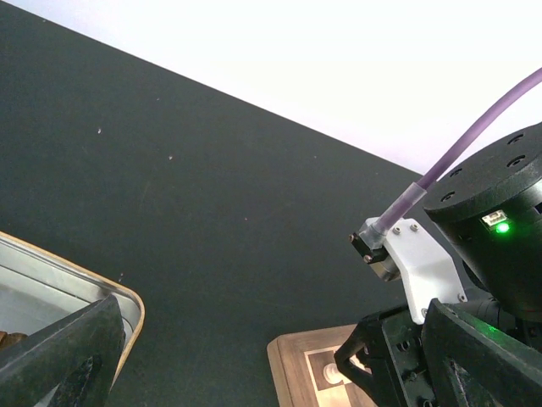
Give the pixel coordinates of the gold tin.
<93, 279>
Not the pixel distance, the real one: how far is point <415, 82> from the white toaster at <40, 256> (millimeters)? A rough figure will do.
not visible
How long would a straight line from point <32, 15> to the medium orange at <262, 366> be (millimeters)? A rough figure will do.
medium orange not visible
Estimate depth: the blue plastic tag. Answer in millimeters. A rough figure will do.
not visible
